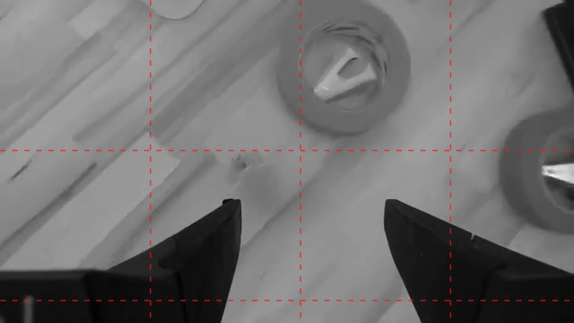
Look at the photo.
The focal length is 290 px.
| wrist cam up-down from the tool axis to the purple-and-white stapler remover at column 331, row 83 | 3.4 cm up |
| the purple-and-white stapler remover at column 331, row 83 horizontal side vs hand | right |
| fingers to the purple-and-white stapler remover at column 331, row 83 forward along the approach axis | 17.7 cm |
